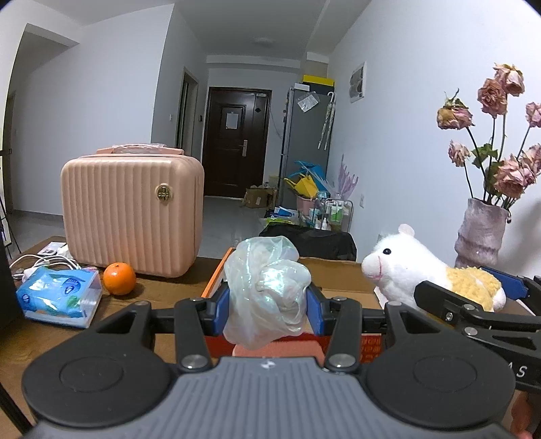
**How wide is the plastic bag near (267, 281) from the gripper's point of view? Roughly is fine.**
4 cm

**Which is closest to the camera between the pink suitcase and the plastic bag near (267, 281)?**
The plastic bag

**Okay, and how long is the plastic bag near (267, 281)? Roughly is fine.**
6 cm

